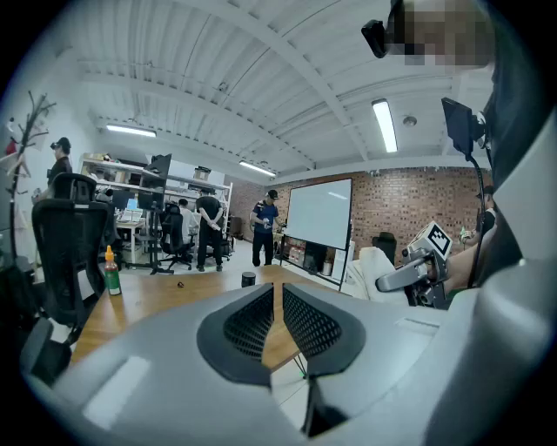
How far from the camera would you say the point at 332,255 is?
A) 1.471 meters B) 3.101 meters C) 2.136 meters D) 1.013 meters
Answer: B) 3.101 meters
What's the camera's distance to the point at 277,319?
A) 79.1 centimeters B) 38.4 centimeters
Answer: B) 38.4 centimeters
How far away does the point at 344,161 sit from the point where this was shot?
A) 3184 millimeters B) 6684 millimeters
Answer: A) 3184 millimeters
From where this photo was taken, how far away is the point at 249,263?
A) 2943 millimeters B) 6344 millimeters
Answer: A) 2943 millimeters
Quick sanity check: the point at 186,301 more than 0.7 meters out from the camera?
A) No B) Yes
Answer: A) No
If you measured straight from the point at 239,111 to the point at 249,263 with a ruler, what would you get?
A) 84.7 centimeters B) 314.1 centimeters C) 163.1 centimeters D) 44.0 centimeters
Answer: B) 314.1 centimeters
